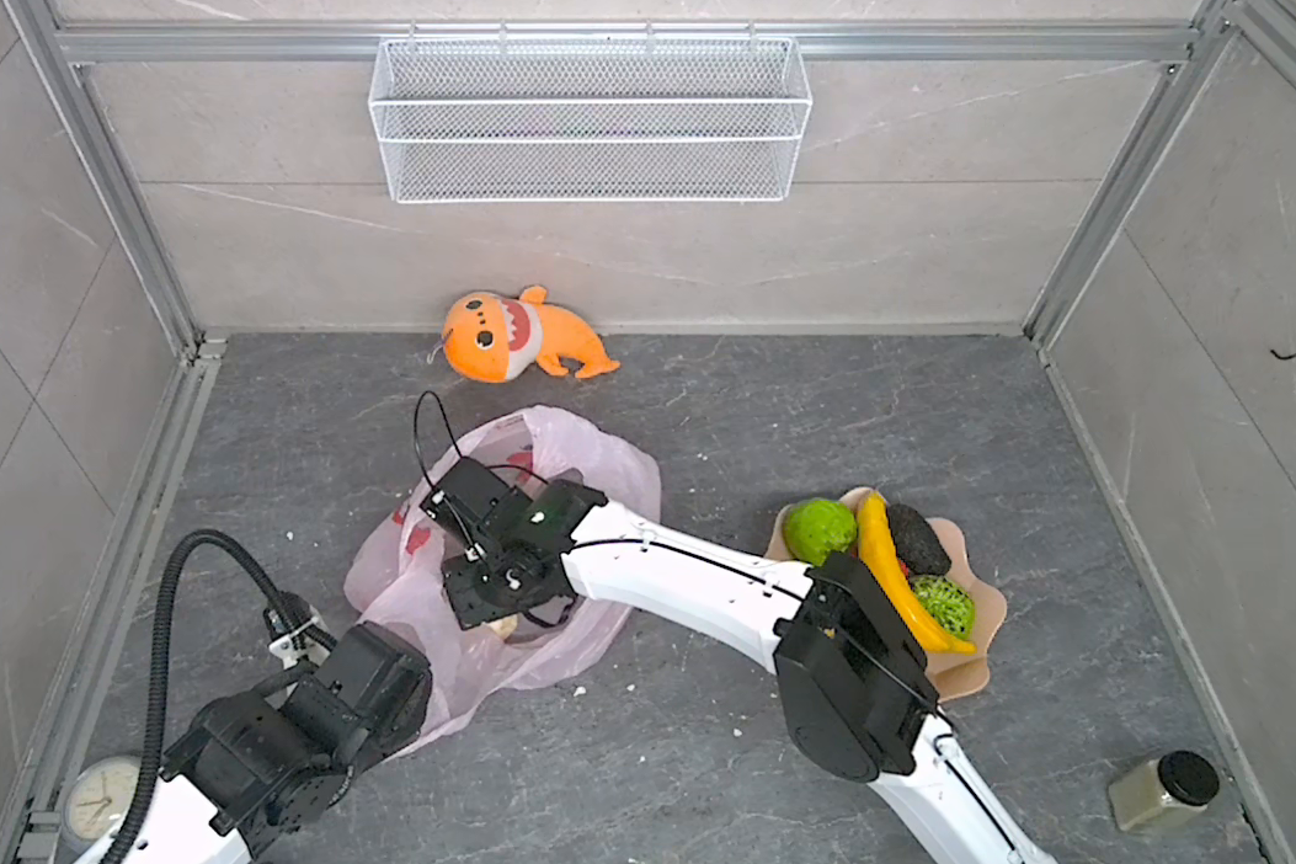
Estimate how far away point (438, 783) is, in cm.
85.4
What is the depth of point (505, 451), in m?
0.93
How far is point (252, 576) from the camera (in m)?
0.66
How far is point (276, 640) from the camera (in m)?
0.70
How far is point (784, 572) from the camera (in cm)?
58.9
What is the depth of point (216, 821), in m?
0.49
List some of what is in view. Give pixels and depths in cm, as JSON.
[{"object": "dark avocado", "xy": [922, 553], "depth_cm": 93.2}, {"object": "green round guava fruit", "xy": [812, 528], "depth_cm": 92.4}, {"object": "green fruit in bag", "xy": [944, 600], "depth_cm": 88.5}, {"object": "banana in bag", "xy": [875, 511], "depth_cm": 94.5}, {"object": "pink shell-shaped plate", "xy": [955, 676], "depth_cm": 88.7}, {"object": "orange fish plush toy", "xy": [491, 337], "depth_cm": 111.3}]
